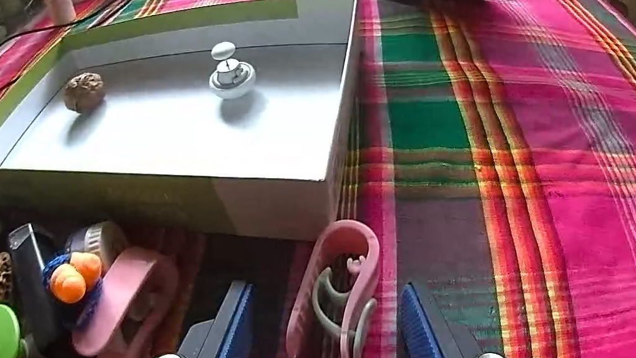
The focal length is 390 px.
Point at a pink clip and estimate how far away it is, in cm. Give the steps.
Location: (344, 237)
Endpoints: (301, 284), (376, 305)
Size in the image = sqrt((376 - 301)^2 + (305 - 284)^2) = 78 px
Real size: about 2.5 cm
Distance = focal length * real size / size in the image = 390 * 2.5 / 78 = 12.5 cm
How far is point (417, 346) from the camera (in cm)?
9.5
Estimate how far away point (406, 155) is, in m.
0.168
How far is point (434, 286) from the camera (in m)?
0.128
